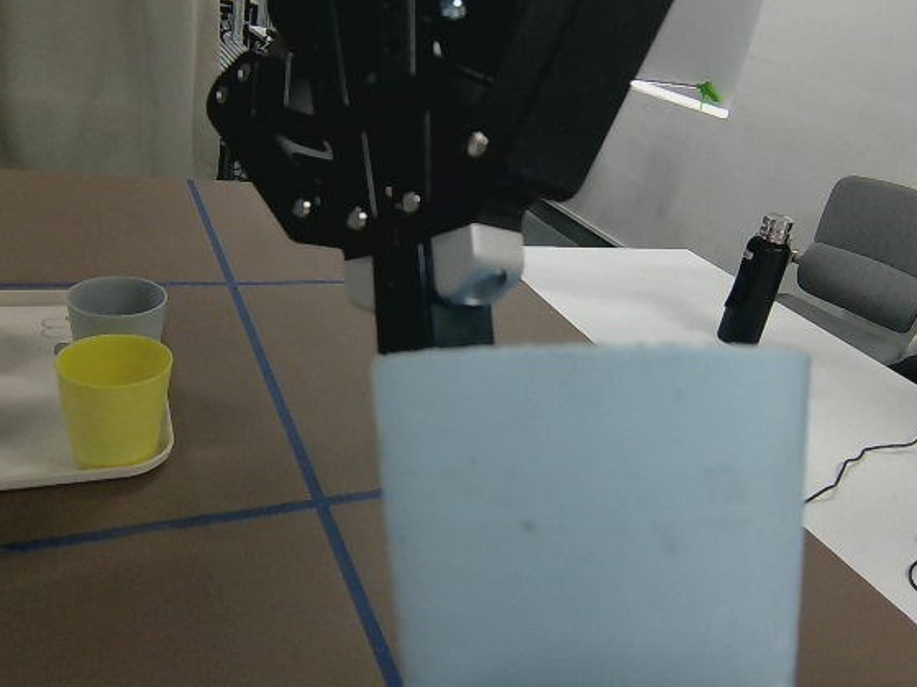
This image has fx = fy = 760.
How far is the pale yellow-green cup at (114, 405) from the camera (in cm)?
57.1
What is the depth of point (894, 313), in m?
2.406
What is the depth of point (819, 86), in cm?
283.9
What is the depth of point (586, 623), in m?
0.119
